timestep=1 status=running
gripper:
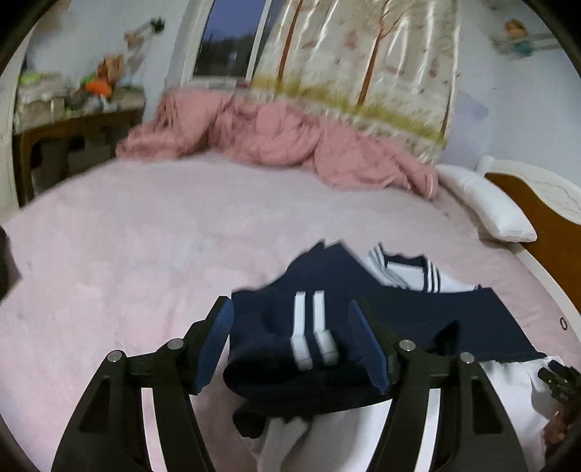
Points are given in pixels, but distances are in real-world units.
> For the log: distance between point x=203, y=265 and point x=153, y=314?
That's roughly 4.5 in.
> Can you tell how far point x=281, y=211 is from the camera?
The depth is 21.0 in.
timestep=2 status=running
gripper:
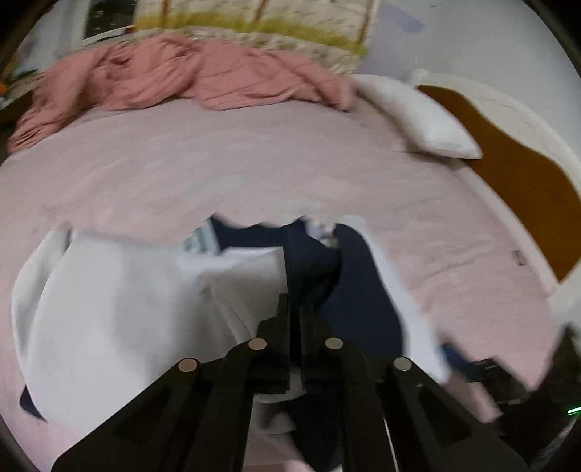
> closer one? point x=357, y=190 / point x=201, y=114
Point x=357, y=190 is the nearer one.
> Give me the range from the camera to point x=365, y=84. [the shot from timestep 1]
Looks like 38.2 in.
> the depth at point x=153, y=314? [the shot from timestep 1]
Roughly 8.6 in.
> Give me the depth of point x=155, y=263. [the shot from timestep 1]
Maybe 11.4 in.
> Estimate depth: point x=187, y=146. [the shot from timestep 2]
It's about 15.6 in away.
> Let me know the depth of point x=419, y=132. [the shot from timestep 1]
Depth: 40.0 in.
